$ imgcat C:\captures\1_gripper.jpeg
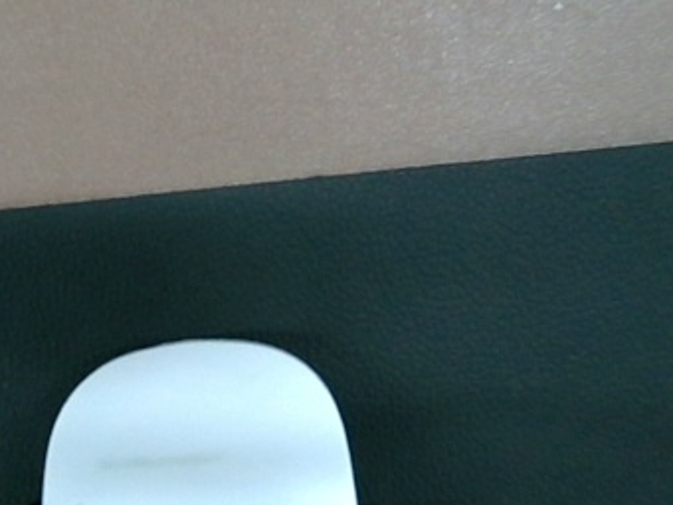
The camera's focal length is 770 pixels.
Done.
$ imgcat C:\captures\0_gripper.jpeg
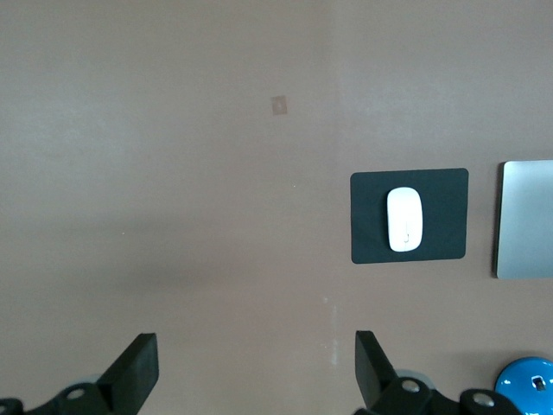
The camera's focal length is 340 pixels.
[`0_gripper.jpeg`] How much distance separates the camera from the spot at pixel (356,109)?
About 55.3 cm
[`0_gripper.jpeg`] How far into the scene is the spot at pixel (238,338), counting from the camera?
About 61.8 cm
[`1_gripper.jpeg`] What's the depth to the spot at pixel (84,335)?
About 15.1 cm
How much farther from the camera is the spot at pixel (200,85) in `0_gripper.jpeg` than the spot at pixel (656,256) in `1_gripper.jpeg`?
37.7 cm
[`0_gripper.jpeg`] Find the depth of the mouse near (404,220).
About 57.0 cm
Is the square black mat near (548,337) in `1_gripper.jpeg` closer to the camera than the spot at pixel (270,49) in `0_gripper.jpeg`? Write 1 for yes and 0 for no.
1
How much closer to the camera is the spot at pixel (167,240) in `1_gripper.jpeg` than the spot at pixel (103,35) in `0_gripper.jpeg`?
37.5 cm
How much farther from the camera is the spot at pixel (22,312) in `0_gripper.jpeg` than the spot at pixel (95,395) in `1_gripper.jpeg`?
45.7 cm
